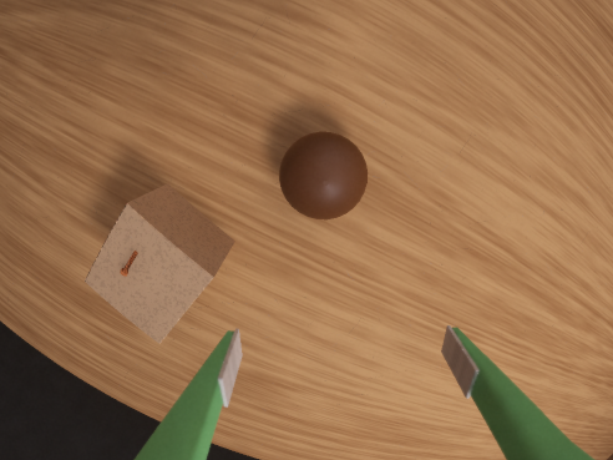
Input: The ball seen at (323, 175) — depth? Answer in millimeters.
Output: It's roughly 179 mm from the lens.
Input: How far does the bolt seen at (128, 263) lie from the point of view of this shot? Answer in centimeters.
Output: Around 18.2 cm.
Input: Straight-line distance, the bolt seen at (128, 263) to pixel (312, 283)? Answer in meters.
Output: 0.138 m
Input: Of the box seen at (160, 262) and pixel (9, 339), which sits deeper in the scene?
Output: Probably pixel (9, 339).
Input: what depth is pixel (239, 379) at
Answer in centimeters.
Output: Looks like 29.1 cm.
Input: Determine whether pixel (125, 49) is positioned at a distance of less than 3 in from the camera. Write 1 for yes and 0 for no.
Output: 0
